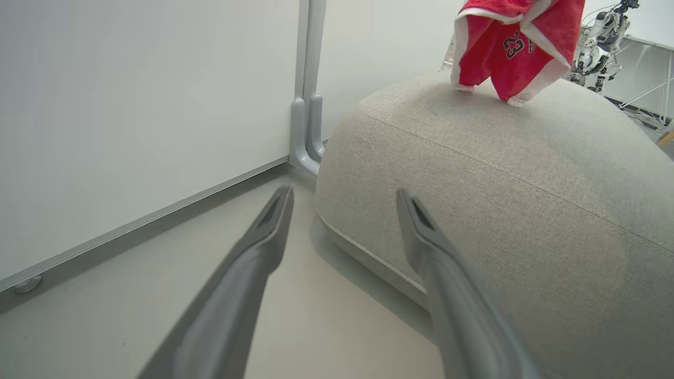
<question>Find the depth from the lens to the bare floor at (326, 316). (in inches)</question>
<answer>It's about 18.1 inches away.</answer>
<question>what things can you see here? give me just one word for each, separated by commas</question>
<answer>gripper, floor, panels, cushion, garment</answer>
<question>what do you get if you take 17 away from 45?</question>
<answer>45 minus 17 is 28.</answer>
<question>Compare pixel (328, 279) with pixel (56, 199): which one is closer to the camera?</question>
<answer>pixel (56, 199)</answer>
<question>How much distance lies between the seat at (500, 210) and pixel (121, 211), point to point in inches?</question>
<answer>About 23.2 inches.</answer>
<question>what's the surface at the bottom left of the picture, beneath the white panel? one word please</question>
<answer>floor</answer>
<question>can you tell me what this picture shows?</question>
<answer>a robot gripper points toward a big grey cushioned seat with a red and white garment on top, next to white panels on a pale floor.</answer>
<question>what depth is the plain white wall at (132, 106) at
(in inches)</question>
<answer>Its depth is about 14.8 inches.</answer>
